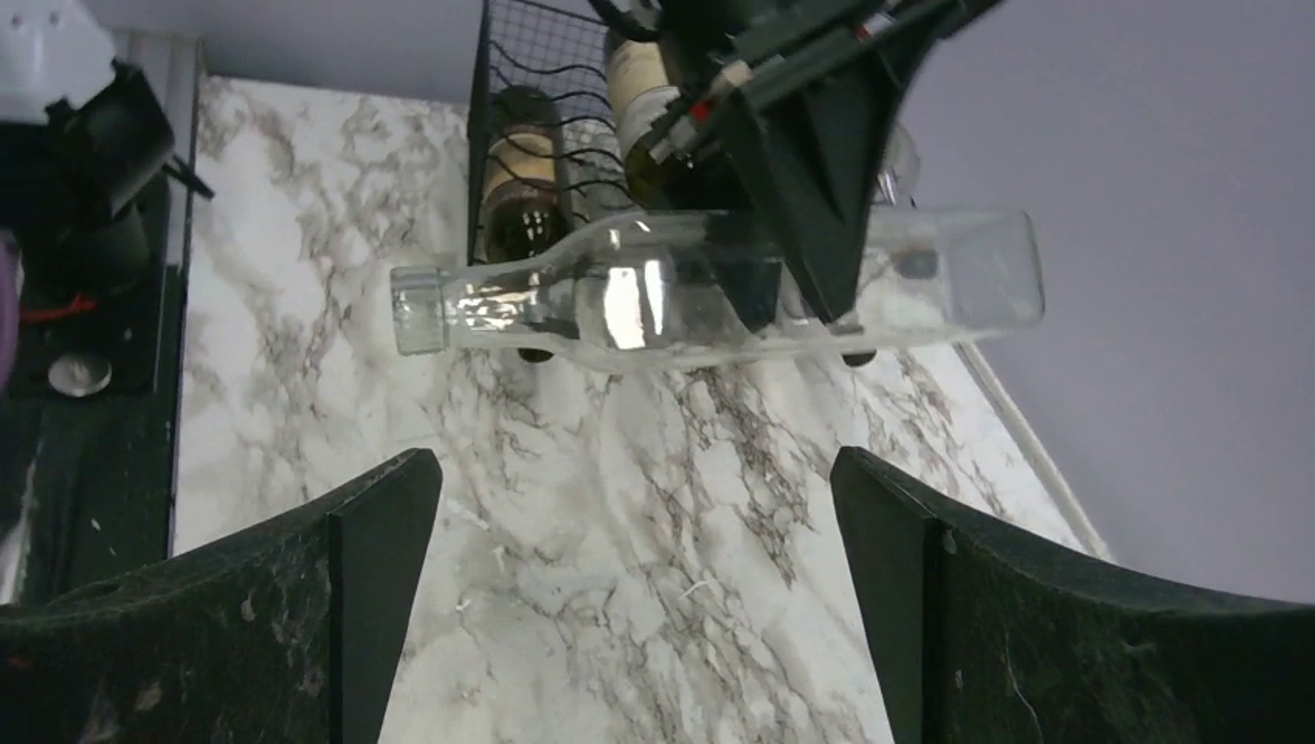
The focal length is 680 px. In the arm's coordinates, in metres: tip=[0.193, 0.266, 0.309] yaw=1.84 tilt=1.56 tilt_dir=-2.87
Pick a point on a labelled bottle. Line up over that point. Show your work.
Labelled bottle: at (528, 217)
Where the gripper would land: (456, 735)
Offset right in the picture ≈ -0.021 m, after correcting for the viewing angle (in raw pixels, the point is right of the landing spot)
Offset up in the picture ≈ 0.345 m
Picture right, in the arm's axes = (cos(yaw), sin(yaw)) = (cos(1.84), sin(1.84)) = (-0.266, 0.964)
Picture up, in the arm's axes = (-sin(yaw), cos(yaw)) = (-0.964, -0.266)
Move = offset right · picture right + offset up · picture up = -0.021 · (-0.266, 0.964) + 0.345 · (-0.964, -0.266) = (-0.327, -0.112) m
Target = tip + move = (0.193, 0.266) + (-0.327, -0.112) = (-0.134, 0.154) m
Length of the move = √((-0.327)² + (-0.112)²) = 0.346 m
Lined up already (within 0.02 m)? 0.346 ≥ 0.02, so no
